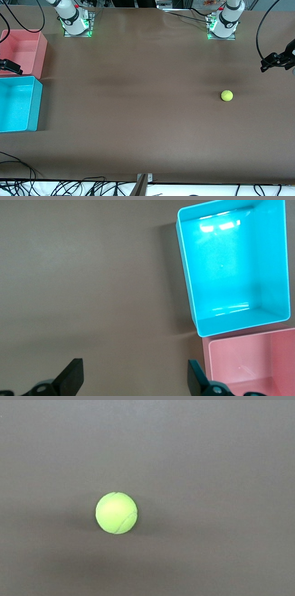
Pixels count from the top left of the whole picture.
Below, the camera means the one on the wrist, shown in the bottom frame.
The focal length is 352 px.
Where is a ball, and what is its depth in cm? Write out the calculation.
Pixel: (116, 513)
Endpoints: (95, 513), (138, 513)
Span in the image = 138 − 95 = 43 px
True span ≈ 6.6 cm
Depth = focal length × true span ÷ span in the image = 352 × 6.6 ÷ 43 = 54.0 cm
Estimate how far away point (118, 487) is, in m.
0.579
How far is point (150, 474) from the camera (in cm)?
57.5
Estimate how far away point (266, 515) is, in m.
0.581
